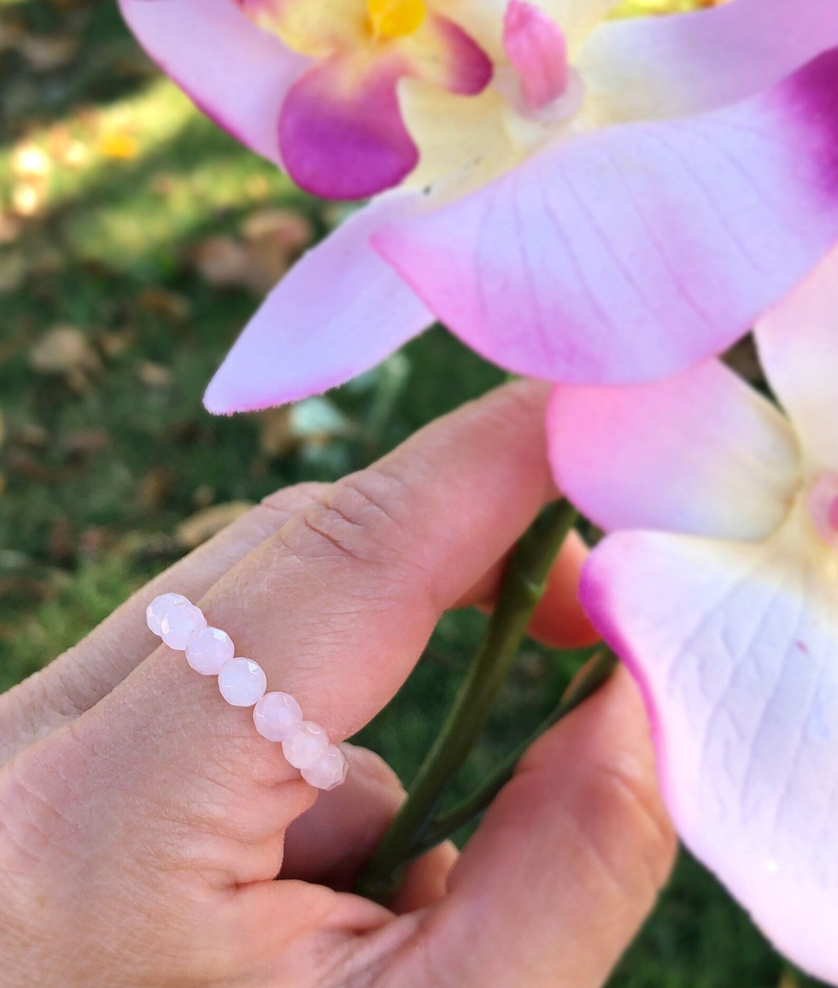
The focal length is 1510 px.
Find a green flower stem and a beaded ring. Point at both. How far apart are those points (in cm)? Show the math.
Green flower stem: pixel (470, 698), depth ≈ 15.1 cm
Beaded ring: pixel (248, 689), depth ≈ 13.2 cm
Difference across the image ≈ 2.0 cm
Depth difference = 15.1 - 13.2 = 1.9 cm
Distance = √(difference across the image² + depth difference²) = √(2.0² + 1.9²) = 2.8 cm
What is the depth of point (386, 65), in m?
0.12
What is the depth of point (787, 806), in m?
0.10
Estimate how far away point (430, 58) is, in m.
0.12
